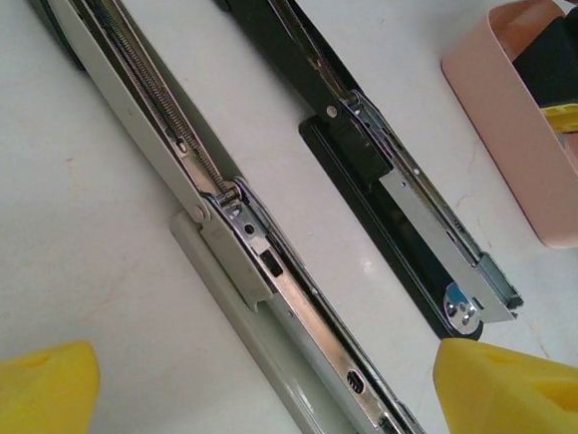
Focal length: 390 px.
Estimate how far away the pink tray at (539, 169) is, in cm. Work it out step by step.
Physical span ≈ 14.5 cm
Edges: (499, 7), (522, 210)
Span in the image = √((522 − 499)² + (210 − 7)²) = 204 px
Distance = focal length × physical span / span in the image = 390 × 14.5 / 204 = 27.7 cm
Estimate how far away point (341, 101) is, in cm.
19.2
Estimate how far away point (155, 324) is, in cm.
14.9
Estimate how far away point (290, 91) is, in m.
0.217
